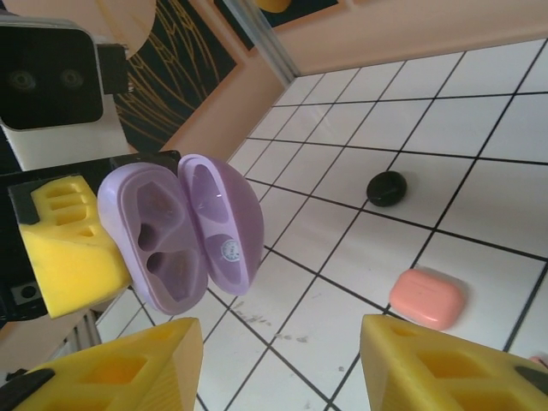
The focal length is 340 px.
<question>I want a half-size crop that excludes the pink case @ (425, 297). Which half do I discard, left or right?
(A) right (B) left</question>
<answer>(A) right</answer>
<question>Hit the pink case @ (425, 297) sideways toward the nearest side edge of the frame. Which way is that, left or right?
(A) left (B) right</question>
<answer>(B) right</answer>
